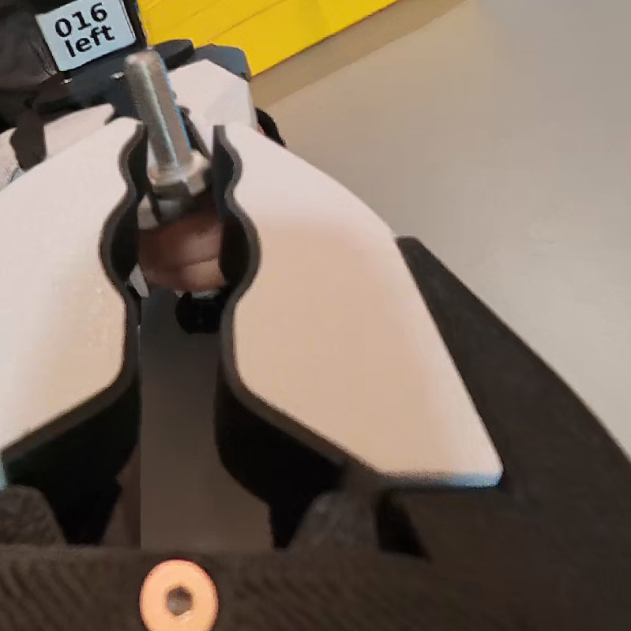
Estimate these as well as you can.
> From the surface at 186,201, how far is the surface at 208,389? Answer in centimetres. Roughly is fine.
14
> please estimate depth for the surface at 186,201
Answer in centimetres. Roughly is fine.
16
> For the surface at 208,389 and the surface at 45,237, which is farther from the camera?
surface at 208,389
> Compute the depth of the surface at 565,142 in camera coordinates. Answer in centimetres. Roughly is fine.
32
